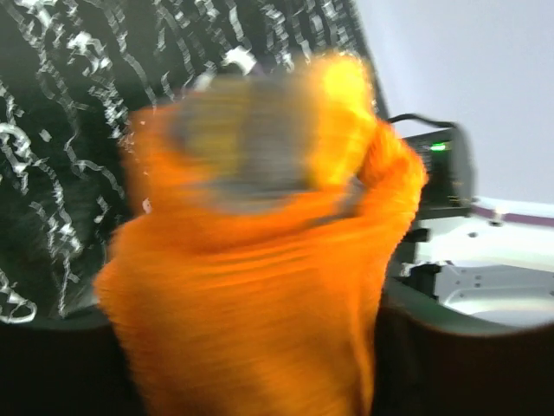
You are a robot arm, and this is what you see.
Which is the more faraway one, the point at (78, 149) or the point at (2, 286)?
point at (78, 149)
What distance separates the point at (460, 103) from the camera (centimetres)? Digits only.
68.8
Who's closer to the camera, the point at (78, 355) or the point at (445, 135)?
point at (78, 355)
